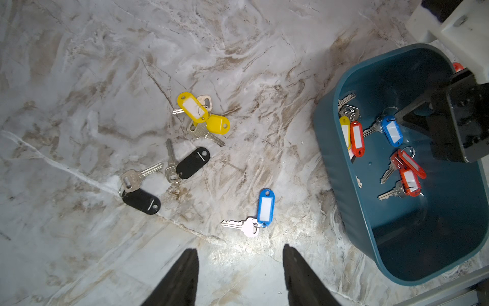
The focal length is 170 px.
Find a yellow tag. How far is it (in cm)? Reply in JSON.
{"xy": [189, 103], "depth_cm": 22.0}
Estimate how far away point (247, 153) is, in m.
0.238
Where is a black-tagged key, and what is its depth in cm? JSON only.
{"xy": [194, 162], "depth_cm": 22.5}
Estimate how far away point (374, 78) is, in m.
0.242
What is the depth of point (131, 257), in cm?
21.9
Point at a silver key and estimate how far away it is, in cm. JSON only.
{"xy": [248, 226], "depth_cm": 23.7}
